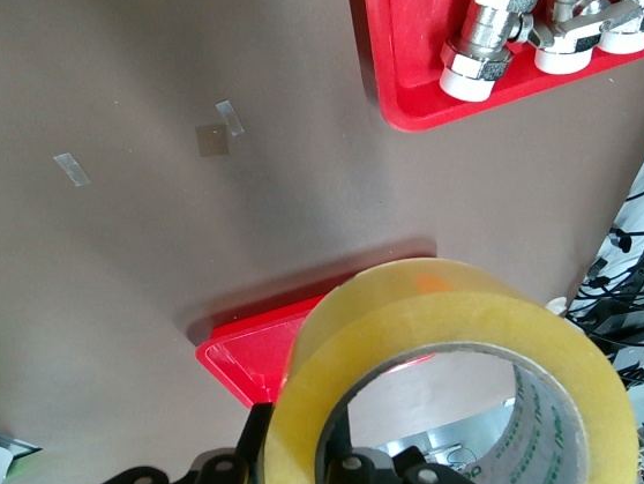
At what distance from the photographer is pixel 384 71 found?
33.7 cm

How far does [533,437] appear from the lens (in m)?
0.147

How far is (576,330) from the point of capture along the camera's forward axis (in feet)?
0.383

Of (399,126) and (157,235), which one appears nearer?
(399,126)

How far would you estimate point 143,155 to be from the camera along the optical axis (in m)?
0.370

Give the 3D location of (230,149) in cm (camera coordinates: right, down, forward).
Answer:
(-7.8, -7.9, 38.6)

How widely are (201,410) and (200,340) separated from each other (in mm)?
247

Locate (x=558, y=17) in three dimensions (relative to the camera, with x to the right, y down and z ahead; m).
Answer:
(0.167, -0.158, 0.317)

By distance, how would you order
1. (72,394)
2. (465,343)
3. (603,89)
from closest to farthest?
(465,343) → (603,89) → (72,394)

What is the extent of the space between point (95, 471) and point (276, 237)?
2.402ft

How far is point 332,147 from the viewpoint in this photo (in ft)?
1.342

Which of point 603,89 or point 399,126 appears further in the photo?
point 603,89

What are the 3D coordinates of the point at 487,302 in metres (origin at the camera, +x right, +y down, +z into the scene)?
(0.043, 0.016, 0.116)

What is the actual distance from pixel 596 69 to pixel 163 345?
22.20 inches

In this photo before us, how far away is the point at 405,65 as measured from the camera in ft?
1.184

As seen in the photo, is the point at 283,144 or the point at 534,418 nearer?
the point at 534,418

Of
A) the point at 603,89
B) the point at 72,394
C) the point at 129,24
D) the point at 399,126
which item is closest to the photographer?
the point at 129,24

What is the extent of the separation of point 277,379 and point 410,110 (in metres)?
0.514

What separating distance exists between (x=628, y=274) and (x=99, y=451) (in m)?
0.987

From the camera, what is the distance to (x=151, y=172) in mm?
385

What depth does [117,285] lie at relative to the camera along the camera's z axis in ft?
1.573

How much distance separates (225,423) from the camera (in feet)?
2.769

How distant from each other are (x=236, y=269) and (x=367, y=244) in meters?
0.155
